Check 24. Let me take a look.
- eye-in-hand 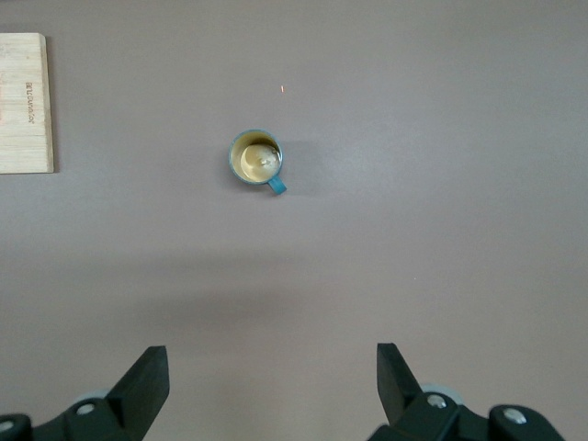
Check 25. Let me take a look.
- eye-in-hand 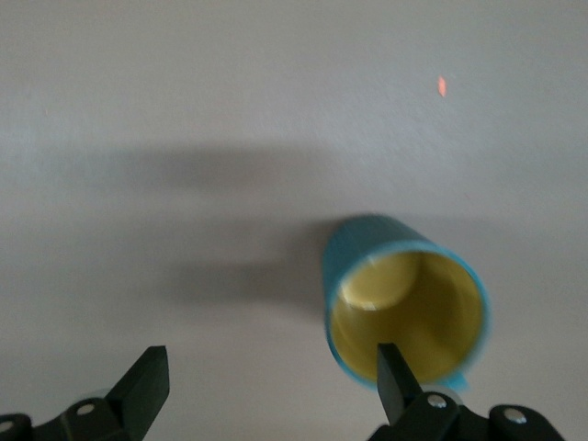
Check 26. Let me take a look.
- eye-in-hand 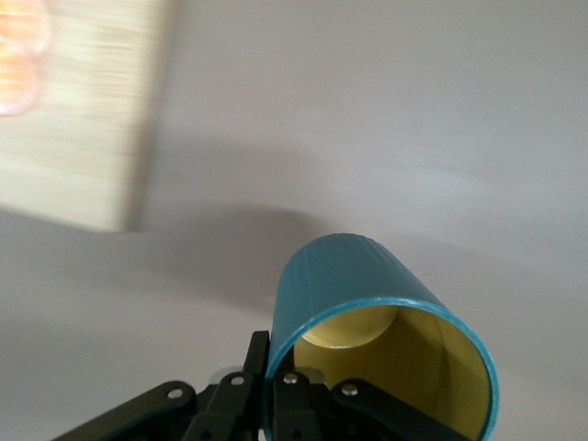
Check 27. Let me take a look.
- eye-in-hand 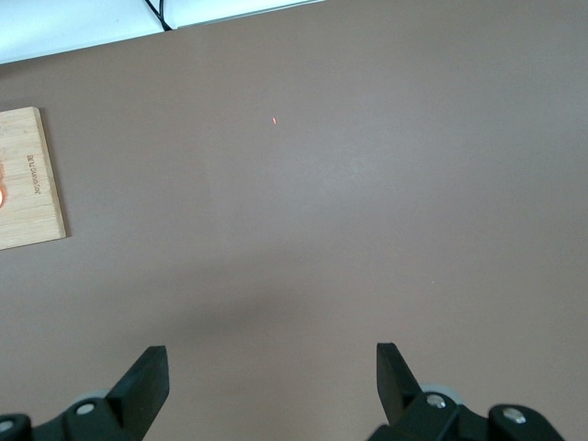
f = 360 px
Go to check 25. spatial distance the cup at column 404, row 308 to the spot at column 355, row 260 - 9.7 centimeters
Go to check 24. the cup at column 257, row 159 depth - 62.7 centimeters
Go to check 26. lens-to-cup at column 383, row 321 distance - 21.2 centimeters
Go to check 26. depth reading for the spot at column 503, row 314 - 30.1 centimeters
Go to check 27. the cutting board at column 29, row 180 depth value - 62.8 centimeters
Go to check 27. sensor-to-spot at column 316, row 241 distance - 64.7 centimeters
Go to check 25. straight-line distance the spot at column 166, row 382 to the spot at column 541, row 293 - 26.6 centimeters
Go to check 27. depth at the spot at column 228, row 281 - 65.0 centimeters
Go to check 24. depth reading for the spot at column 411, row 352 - 64.8 centimeters
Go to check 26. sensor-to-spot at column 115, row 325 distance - 31.3 centimeters
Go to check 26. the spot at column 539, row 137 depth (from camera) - 27.8 centimeters
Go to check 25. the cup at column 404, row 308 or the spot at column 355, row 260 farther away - The cup at column 404, row 308
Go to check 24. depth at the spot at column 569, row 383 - 64.9 centimeters
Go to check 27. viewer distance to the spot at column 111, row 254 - 64.9 centimeters
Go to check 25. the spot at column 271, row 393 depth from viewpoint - 28.8 centimeters
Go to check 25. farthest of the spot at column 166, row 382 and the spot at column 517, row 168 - The spot at column 517, row 168
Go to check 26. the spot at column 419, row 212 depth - 29.0 centimeters
